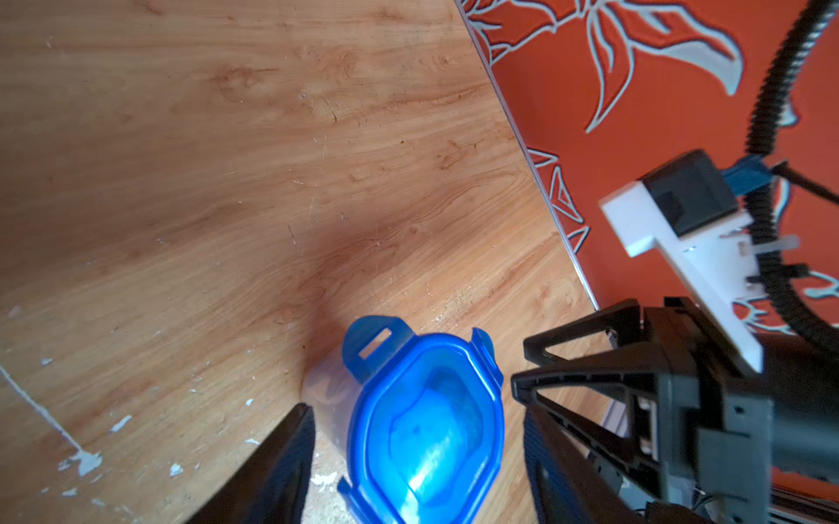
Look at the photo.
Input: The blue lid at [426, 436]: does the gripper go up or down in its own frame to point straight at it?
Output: Down.
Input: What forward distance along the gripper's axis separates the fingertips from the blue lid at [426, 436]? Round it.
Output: Approx. 0.03 meters.
